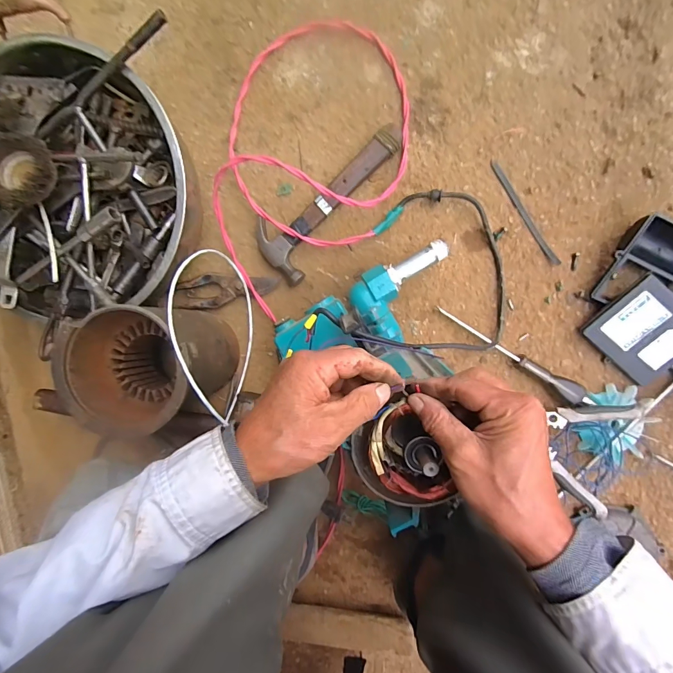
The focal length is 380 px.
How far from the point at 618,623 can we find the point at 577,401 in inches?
13.91

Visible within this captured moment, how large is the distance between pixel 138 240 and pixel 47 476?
473 millimetres

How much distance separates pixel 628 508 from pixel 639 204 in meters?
0.42

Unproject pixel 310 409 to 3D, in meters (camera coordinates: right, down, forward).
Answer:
(-0.018, 0.051, 0.259)

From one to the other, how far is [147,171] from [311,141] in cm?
22.4

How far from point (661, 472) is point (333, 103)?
0.69 metres

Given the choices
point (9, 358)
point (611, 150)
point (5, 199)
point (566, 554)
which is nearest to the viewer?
point (566, 554)

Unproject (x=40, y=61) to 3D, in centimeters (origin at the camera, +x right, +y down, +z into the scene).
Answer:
(-35.0, -32.4, 45.2)

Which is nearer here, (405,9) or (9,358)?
(405,9)

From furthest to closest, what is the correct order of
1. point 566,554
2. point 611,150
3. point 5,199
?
point 611,150 → point 5,199 → point 566,554

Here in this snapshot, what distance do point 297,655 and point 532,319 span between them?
0.64 m

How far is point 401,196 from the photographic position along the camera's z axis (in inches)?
21.21

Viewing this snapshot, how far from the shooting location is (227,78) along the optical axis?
549 millimetres

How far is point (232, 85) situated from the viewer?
0.55 m

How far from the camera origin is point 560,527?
23.9cm

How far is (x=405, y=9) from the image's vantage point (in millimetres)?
527

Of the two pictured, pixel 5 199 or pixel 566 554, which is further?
pixel 5 199

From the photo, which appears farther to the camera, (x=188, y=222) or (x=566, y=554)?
(x=188, y=222)

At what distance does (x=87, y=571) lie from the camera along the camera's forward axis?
225 millimetres

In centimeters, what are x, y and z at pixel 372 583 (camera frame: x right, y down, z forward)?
(5.5, 38.3, 56.8)

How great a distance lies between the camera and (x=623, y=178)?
0.52 metres

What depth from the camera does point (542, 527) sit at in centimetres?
23.8

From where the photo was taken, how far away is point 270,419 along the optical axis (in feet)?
0.83
